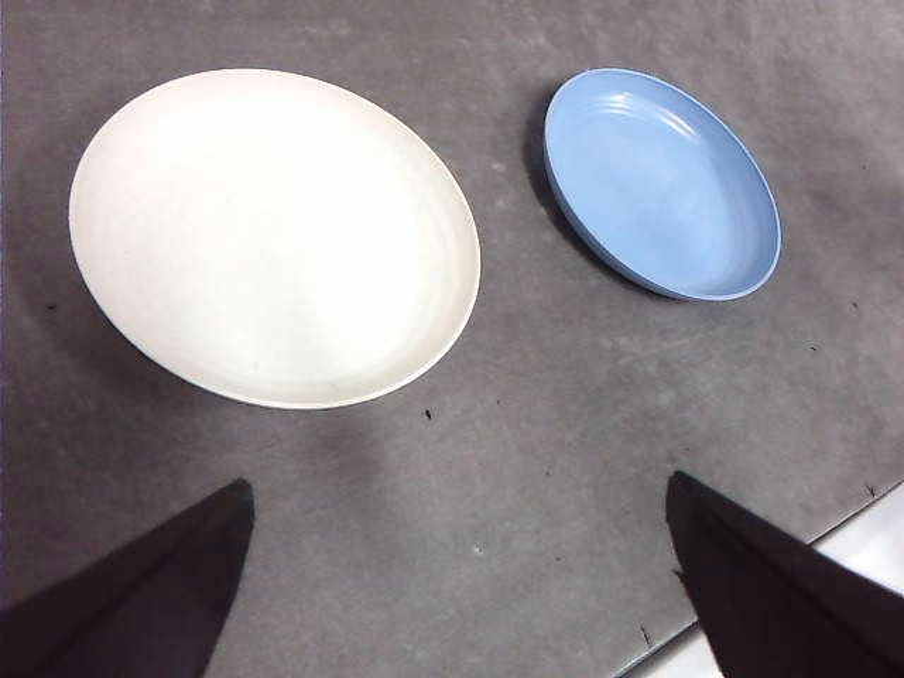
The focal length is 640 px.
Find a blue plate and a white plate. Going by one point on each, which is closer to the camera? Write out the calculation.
Blue plate: at (663, 182), depth: about 49.1 cm
White plate: at (276, 235), depth: about 34.6 cm
Compare the depths: 34.6 < 49.1
Answer: white plate
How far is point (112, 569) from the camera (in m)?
0.088
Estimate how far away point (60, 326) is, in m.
0.287
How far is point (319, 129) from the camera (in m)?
0.378
